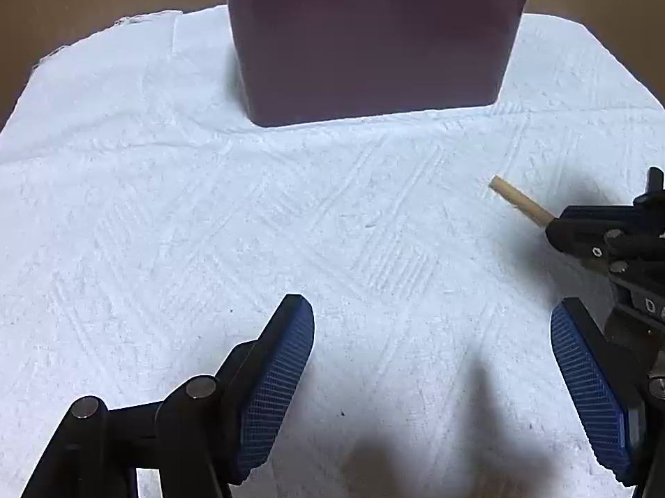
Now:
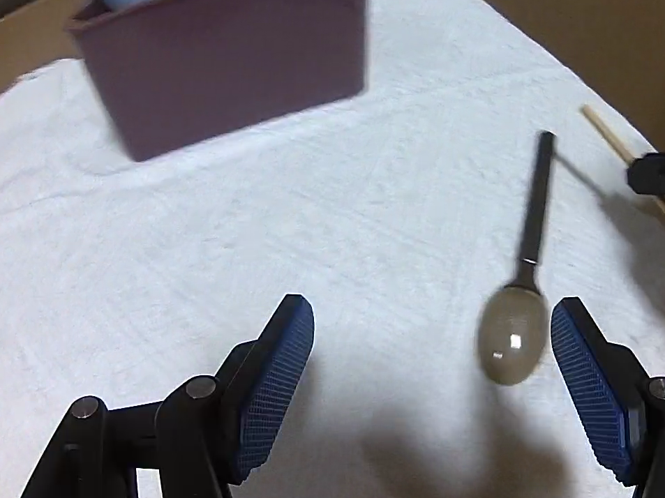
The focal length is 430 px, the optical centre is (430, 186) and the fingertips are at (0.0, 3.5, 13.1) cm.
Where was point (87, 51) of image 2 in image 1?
[234, 4]
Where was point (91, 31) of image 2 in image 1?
out of view
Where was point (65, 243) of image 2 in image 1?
[172, 193]
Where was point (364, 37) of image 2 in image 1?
[510, 51]
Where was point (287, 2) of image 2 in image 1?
[449, 2]
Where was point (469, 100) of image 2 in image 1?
[590, 128]
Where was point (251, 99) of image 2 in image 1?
[394, 88]
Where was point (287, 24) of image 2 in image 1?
[447, 23]
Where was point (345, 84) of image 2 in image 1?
[484, 92]
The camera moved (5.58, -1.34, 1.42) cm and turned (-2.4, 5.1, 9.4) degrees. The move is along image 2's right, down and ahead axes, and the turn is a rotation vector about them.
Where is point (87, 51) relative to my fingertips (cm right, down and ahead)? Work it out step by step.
In image 1: (234, 4)
Lens distortion: too large to triangulate
Depth by eye ≈ 17.1 cm
Right of the camera ≈ -18.8 cm
Down from the camera ≈ -7.4 cm
Offset = (right, down, depth) − fingertips = (-18.8, -7.4, 17.1) − (0.0, 3.5, 13.1) = (-18.8, -10.9, 4.0) cm
Between the fingers? no
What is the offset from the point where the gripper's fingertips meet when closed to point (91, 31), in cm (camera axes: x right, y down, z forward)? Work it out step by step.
In image 1: out of view, so can't triangulate
Depth by eye ≈ 16.5 cm
Right of the camera ≈ -18.2 cm
Down from the camera ≈ -8.3 cm
Offset = (right, down, depth) − fingertips = (-18.2, -8.3, 16.5) − (0.0, 3.5, 13.1) = (-18.2, -11.8, 3.4) cm
Between the fingers? no
